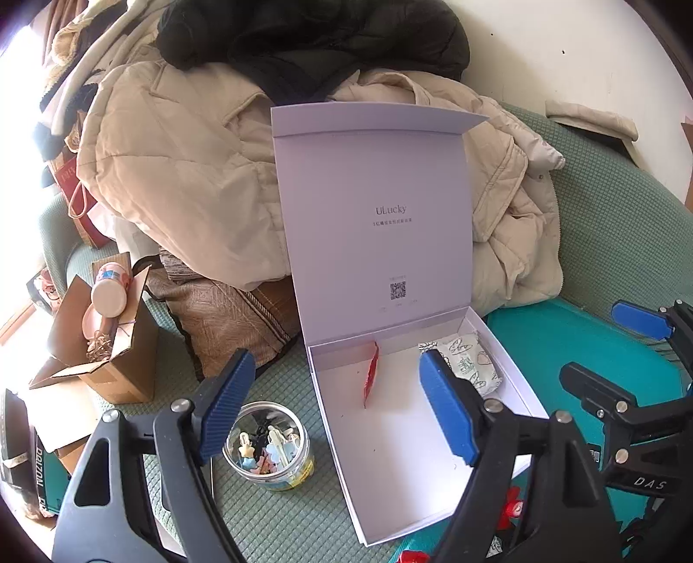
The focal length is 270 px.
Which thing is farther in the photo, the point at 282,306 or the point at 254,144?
the point at 282,306

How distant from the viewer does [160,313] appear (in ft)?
1.277

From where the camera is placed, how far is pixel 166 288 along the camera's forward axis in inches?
12.86

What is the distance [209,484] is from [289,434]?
0.117m

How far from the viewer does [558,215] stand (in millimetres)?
366

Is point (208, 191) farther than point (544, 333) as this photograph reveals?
No

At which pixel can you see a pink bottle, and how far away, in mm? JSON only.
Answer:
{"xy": [111, 290], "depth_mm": 229}

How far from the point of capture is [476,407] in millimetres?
69

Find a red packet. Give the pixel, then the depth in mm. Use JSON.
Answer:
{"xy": [371, 373], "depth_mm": 282}

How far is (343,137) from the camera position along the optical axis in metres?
0.242

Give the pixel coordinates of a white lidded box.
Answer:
[433,498]

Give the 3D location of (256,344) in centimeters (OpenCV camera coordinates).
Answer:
(-10.2, 8.3, 31.3)

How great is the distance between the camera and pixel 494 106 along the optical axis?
320 millimetres

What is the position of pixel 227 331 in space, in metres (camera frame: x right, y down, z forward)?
(-0.136, 0.067, 0.304)

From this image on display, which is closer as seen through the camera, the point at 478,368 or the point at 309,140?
the point at 309,140

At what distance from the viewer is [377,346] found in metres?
0.307

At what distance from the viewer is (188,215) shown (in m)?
0.194

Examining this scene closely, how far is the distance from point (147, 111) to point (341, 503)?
0.425 metres

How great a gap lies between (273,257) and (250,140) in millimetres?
148

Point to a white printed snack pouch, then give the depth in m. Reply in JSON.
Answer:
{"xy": [470, 362], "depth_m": 0.266}

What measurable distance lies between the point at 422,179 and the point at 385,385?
0.245 metres

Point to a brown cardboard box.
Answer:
[104, 347]
